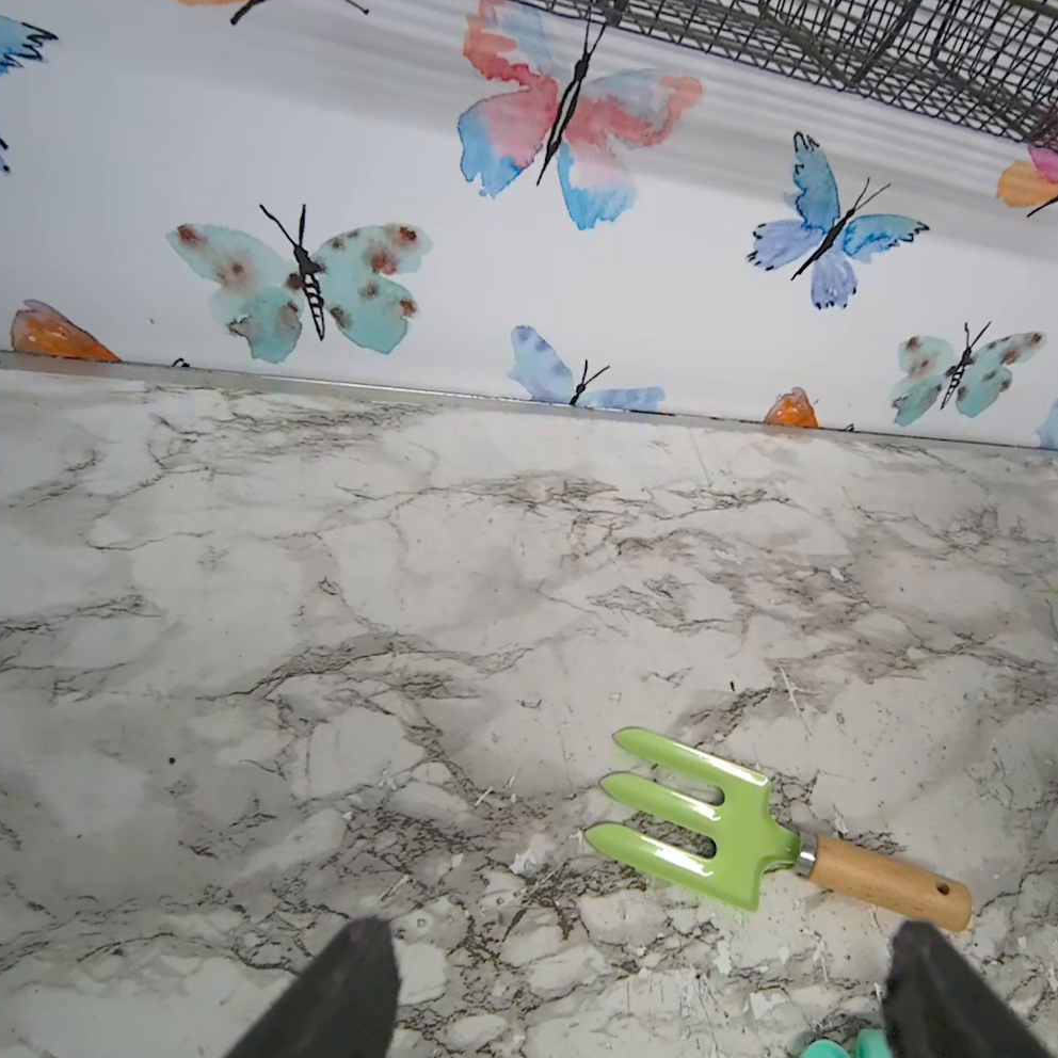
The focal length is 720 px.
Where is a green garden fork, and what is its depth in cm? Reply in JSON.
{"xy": [753, 846], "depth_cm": 36.3}
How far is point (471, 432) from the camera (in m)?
0.504
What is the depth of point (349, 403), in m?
0.489
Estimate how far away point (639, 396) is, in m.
0.591
